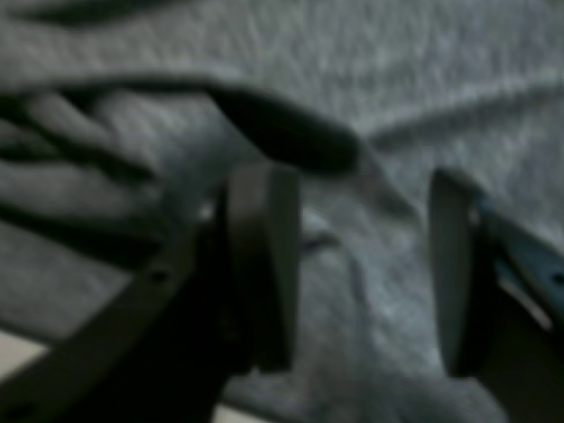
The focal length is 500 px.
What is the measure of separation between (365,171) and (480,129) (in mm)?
49

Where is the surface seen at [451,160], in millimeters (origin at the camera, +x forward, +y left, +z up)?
(179, -64, 19)

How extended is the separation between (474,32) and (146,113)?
13.2cm

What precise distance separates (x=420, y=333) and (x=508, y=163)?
7.3 centimetres

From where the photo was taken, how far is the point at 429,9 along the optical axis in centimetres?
20.5

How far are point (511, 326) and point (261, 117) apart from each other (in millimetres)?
124

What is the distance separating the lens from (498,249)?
8.2 cm

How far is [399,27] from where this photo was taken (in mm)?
205

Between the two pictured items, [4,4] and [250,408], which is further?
[4,4]

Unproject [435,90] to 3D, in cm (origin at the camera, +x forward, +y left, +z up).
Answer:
(19.2, -6.1, 4.8)

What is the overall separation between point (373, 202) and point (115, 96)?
0.336ft

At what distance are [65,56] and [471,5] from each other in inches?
6.49

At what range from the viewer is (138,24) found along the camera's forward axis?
225 mm

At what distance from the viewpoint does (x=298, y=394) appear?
154mm

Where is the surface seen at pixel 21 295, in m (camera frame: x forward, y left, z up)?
(0.186, 0.088, -0.030)

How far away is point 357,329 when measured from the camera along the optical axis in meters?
0.154

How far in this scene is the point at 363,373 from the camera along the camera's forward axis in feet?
0.491

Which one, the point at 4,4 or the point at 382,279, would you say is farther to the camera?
the point at 4,4

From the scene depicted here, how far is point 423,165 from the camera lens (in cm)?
18.0

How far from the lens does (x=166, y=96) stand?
188 mm
